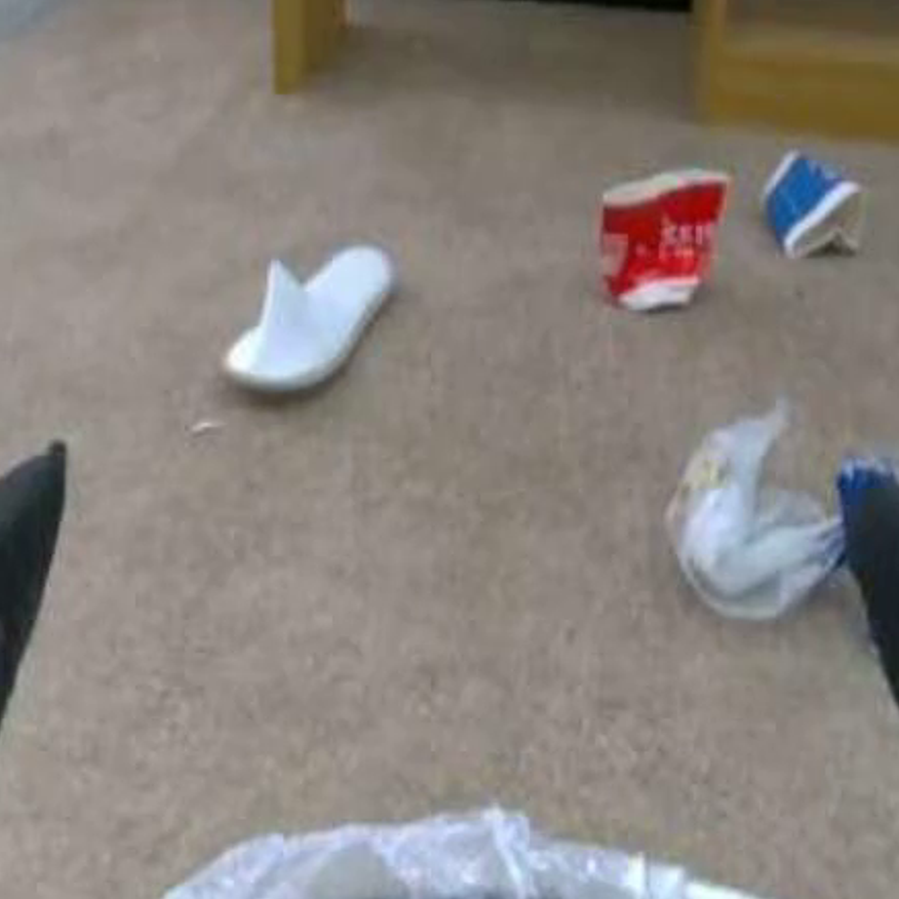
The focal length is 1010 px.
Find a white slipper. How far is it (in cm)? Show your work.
Pixel: (310, 327)
Edge pixels: (264, 295), (357, 339)
Span in pixels = √((357 - 264)² + (339 - 295)²) = 103 px
Actual span ≈ 9.4 cm
Distance = focal length · actual span / span in pixels = 1010 · 9.4 / 103 = 92.2 cm
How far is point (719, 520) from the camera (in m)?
0.730
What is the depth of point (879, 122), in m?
1.462
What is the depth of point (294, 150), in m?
1.405
